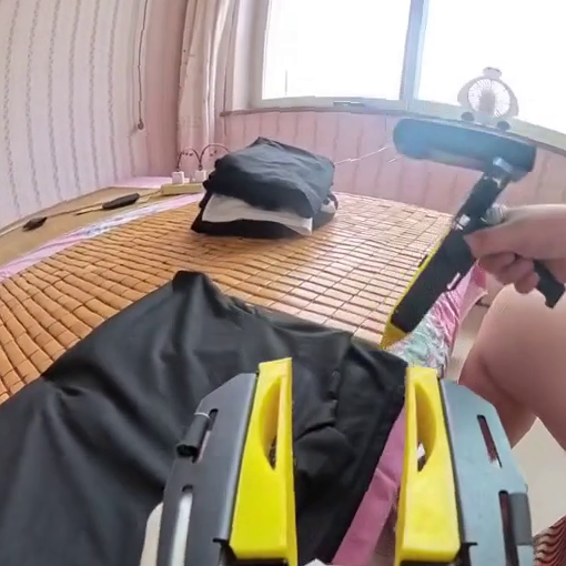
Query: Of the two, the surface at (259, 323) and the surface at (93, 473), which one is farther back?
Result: That would be the surface at (259, 323).
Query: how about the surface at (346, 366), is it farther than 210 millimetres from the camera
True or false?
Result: True.
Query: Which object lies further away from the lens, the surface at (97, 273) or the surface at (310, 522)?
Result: The surface at (97, 273) is more distant.
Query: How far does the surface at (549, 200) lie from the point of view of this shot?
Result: The depth is 1286 millimetres.
